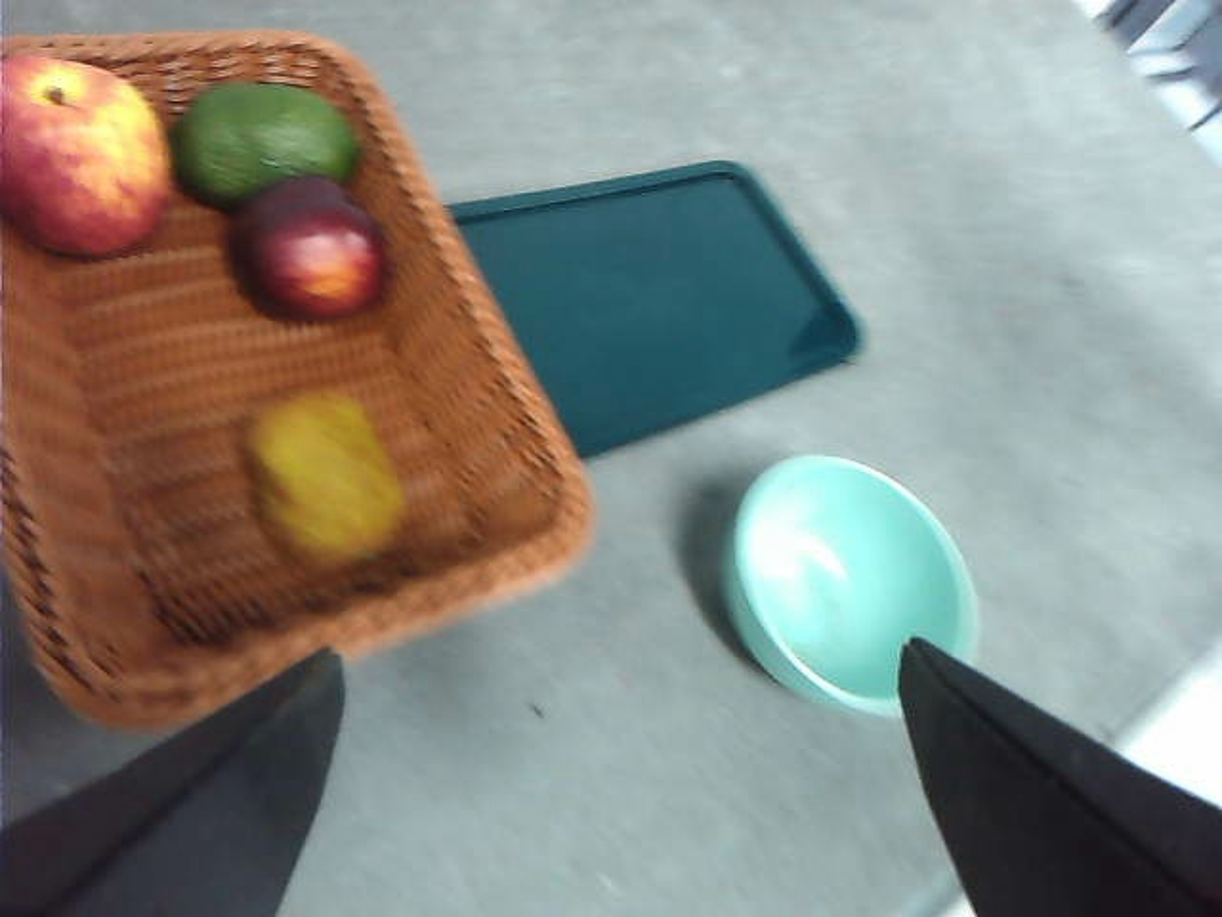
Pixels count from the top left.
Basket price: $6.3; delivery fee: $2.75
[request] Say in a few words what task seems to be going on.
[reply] Possibly picking or sorting fruit
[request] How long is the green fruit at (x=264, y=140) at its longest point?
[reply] 7.6cm
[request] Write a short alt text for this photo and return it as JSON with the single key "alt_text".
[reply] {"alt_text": "A brown wicker basket of fruit beside a dark teal tray and a mint-green bowl on a grey surface, with dark gripper fingers in the foreground."}
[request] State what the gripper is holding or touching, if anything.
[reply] Nothing, it looks empty
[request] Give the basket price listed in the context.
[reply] $6.3
